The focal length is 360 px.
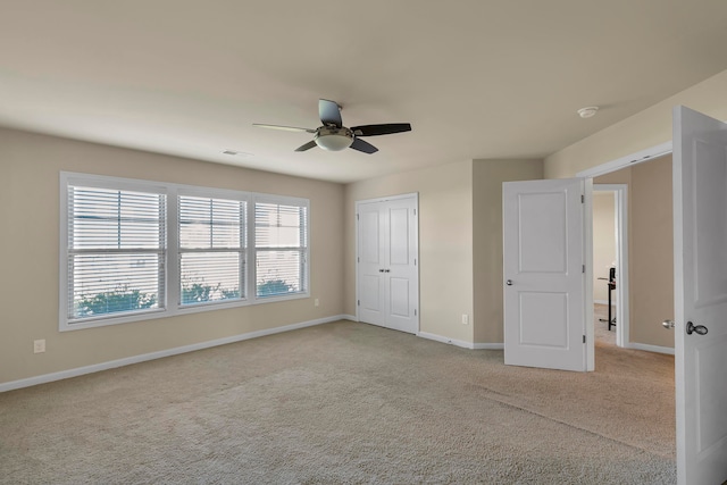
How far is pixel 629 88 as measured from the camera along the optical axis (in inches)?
102

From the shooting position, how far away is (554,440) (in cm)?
253

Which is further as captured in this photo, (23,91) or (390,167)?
(390,167)

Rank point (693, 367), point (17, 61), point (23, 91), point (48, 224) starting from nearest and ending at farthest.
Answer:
1. point (693, 367)
2. point (17, 61)
3. point (23, 91)
4. point (48, 224)

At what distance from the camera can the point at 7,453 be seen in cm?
240

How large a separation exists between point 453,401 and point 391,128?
236 cm

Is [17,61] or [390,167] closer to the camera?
[17,61]

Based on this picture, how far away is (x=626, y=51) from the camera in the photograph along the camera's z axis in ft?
6.92

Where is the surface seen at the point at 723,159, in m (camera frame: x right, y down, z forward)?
(2.05, -0.47, 2.07)

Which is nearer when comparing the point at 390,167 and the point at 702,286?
the point at 702,286

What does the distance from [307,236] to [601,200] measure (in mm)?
6494

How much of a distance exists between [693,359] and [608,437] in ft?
3.36

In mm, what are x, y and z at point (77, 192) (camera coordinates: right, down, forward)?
(-3094, -541, 3920)

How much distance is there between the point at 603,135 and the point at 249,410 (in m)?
4.14

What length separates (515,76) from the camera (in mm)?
2447

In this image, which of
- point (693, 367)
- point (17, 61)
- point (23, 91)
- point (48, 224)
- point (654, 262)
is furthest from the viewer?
point (654, 262)

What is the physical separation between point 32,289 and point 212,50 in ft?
10.8

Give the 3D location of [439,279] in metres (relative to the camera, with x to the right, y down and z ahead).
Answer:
(1.09, 0.54, 5.23)

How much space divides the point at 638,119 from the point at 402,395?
124 inches

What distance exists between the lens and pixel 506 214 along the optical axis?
13.8ft

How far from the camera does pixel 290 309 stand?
19.3ft

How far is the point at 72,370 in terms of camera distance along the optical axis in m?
3.84

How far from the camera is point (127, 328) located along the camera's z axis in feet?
13.8
